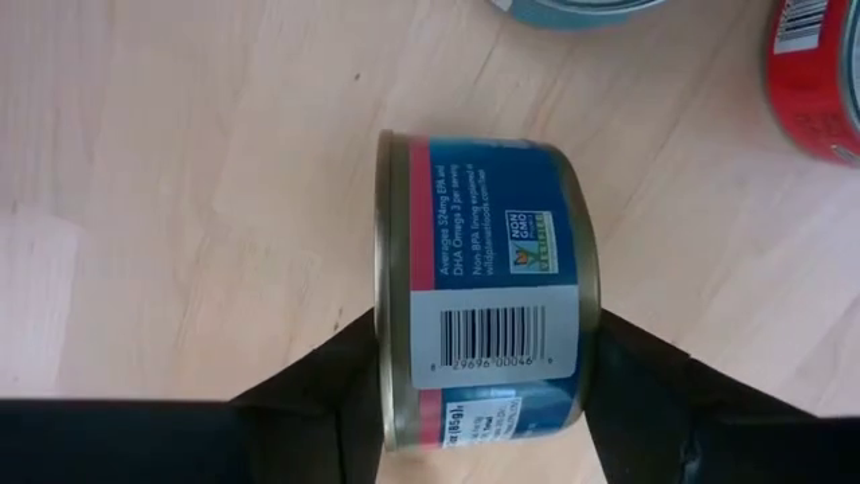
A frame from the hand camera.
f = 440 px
> I'd like the real length of the blue tin, please.
A) 14.1 centimetres
B) 3.1 centimetres
C) 6.6 centimetres
D) 1.4 centimetres
C
> What's the minimum gripper opening that fits around the blue tin?
A) 3.0 centimetres
B) 2.1 centimetres
C) 4.4 centimetres
D) 1.4 centimetres
C
> What distance is the blue tin from the camera at?
A) 16.5 centimetres
B) 33.3 centimetres
C) 8.2 centimetres
D) 4.1 centimetres
C
